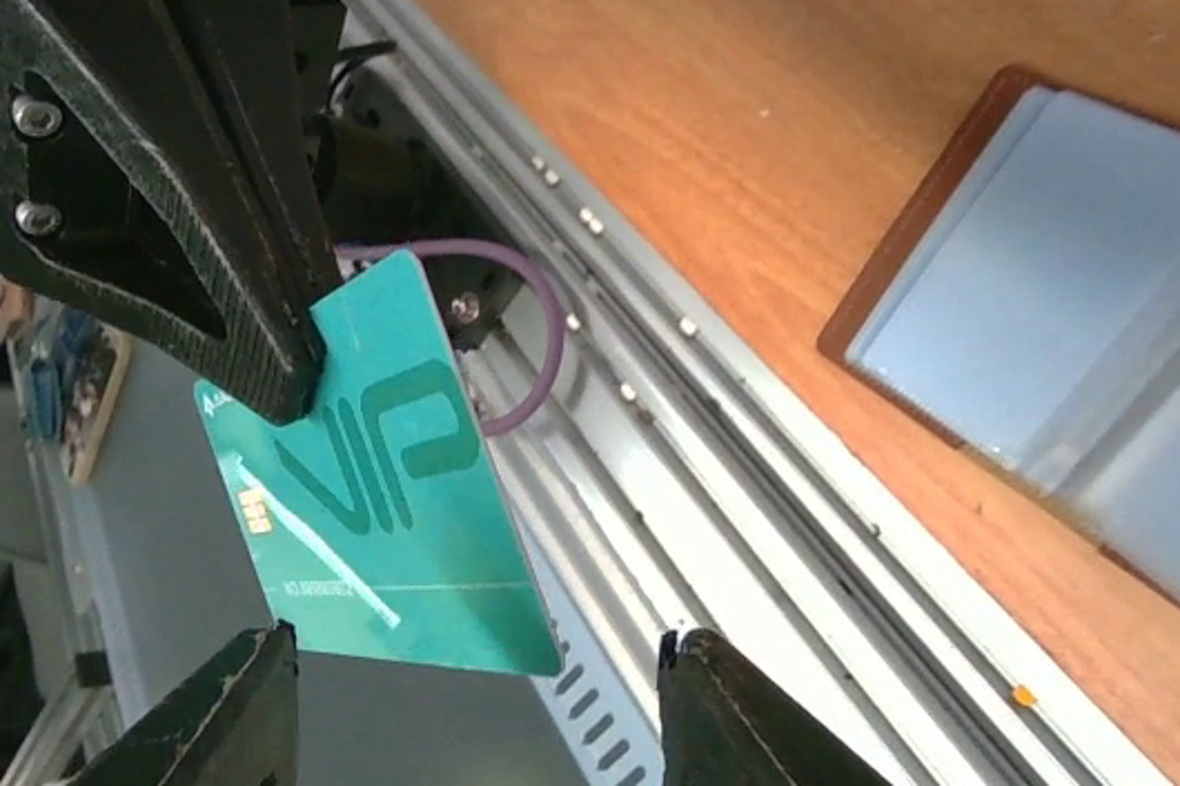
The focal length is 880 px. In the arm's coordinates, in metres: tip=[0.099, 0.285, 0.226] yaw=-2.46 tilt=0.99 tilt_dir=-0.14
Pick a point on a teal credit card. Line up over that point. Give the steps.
Teal credit card: at (372, 513)
Where the gripper would land: (545, 662)
Gap right in the image ~ -0.028 m
Gap up in the image ~ 0.018 m
Image right, in the arm's axes = (cos(yaw), sin(yaw)) = (cos(-2.46), sin(-2.46)) = (-0.777, -0.630)
Image up, in the arm's axes = (-sin(yaw), cos(yaw)) = (0.630, -0.777)
Move = gap right * image right + gap up * image up = -0.028 * (-0.777, -0.630) + 0.018 * (0.630, -0.777) = (0.033, 0.004) m
Goal = tip + move = (0.099, 0.285) + (0.033, 0.004) = (0.132, 0.289) m
Length of the move = sqrt(0.033**2 + 0.004**2) = 0.033 m
Lined up before moving (within 0.02 m)? 0.033 >= 0.02, so no
